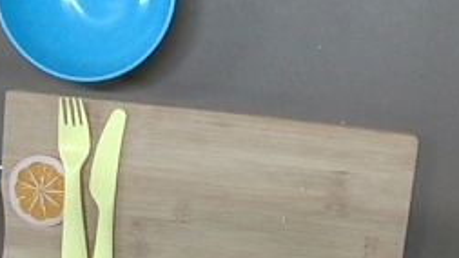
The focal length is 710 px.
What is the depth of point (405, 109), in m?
0.56
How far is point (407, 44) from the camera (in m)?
0.55
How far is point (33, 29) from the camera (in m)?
0.53
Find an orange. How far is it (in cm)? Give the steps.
Pixel: (35, 189)
Opposite edges: (36, 155), (36, 224)
Size in the image = 224 - 155 = 69 px
Actual size ≈ 5.6 cm
Depth = focal length × actual size / size in the image = 710 × 5.6 / 69 = 57.6 cm
